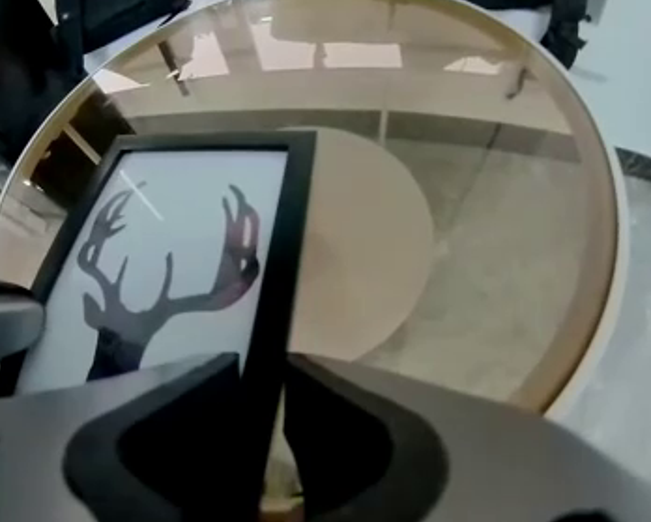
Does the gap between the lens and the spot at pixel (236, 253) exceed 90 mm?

Yes

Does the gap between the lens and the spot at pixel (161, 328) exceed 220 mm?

No

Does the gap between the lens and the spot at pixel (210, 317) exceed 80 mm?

Yes

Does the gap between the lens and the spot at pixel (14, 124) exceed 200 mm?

Yes

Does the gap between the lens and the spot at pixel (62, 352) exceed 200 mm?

No

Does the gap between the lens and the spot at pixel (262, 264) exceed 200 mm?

No

